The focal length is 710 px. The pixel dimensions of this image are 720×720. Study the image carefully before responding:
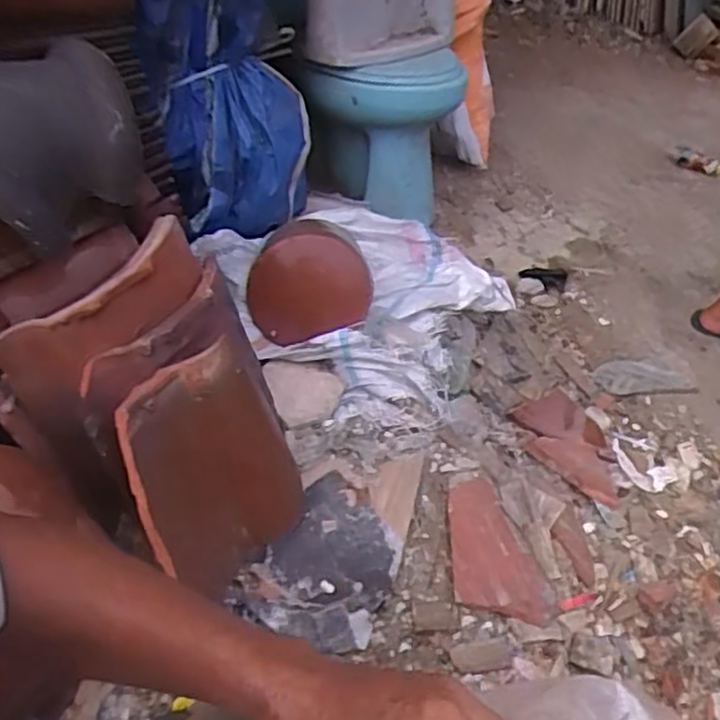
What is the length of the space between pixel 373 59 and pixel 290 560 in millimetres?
900

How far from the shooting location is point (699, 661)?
0.951 meters

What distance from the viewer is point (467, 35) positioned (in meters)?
1.554

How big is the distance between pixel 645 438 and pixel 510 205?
28.58 inches

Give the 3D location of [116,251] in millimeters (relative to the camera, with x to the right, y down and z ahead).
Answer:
(-307, -137, 887)

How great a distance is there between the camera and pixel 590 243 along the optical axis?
1.659 m

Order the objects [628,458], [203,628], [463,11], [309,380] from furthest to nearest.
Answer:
[463,11] → [628,458] → [309,380] → [203,628]

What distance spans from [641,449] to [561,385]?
181mm

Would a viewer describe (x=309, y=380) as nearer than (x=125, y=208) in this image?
No

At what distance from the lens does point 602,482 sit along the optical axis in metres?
1.171

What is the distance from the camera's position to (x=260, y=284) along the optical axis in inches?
43.89

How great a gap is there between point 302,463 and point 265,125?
23.40 inches

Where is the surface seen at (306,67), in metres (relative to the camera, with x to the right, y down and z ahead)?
(-0.096, -0.524, 1.265)

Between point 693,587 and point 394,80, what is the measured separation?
0.995 metres

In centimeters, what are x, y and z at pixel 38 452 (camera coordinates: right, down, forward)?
(-33.3, 9.6, 73.1)

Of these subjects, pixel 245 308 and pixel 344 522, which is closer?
pixel 344 522

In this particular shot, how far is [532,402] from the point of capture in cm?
124.4

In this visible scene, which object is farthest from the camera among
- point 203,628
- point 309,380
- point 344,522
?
point 309,380

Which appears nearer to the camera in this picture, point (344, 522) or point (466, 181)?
point (344, 522)

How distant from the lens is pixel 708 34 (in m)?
2.300

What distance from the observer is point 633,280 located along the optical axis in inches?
62.70

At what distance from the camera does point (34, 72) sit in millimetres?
771

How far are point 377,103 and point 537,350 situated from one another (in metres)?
0.566
